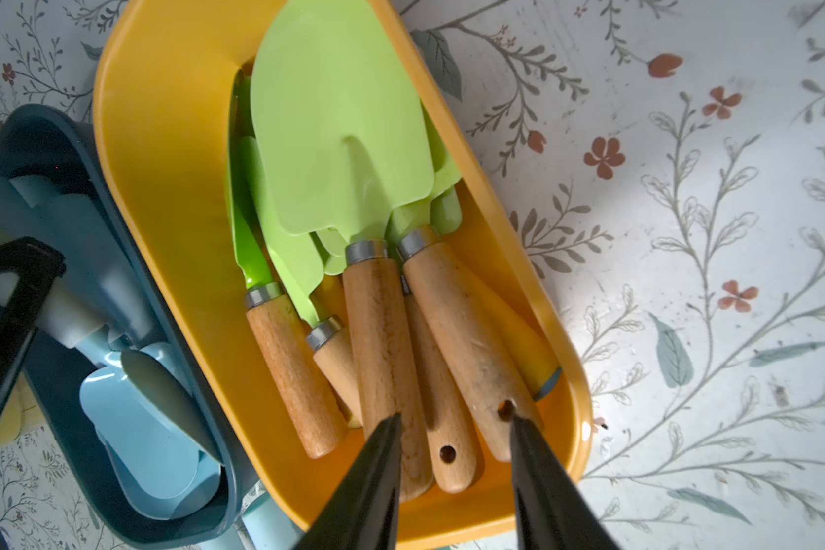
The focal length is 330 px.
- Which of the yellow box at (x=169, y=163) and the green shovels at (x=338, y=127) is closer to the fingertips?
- the green shovels
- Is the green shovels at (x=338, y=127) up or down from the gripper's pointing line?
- up
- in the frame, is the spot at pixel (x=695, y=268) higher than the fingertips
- yes
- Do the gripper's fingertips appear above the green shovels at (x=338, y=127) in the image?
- no
